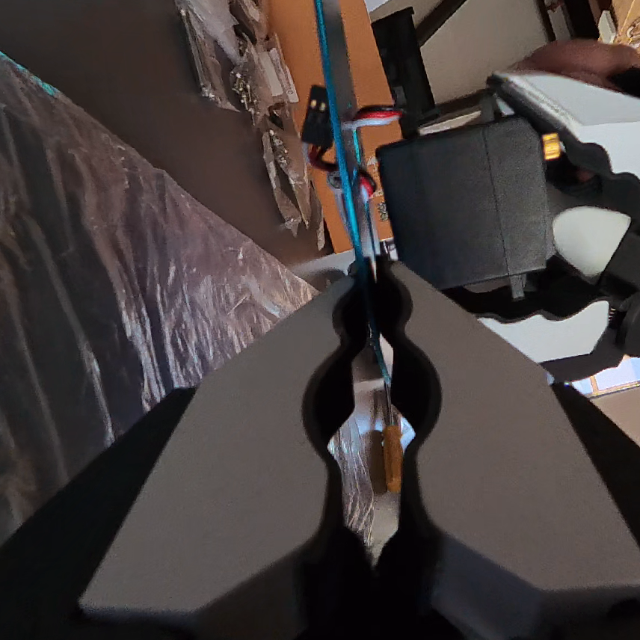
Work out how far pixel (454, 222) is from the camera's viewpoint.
15.3 centimetres
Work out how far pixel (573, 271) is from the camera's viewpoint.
22.9 centimetres
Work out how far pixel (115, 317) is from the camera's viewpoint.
16.9 centimetres
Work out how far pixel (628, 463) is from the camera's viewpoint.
7.7 centimetres
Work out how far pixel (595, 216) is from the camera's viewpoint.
21.9 centimetres
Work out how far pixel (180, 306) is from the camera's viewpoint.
21.0 centimetres
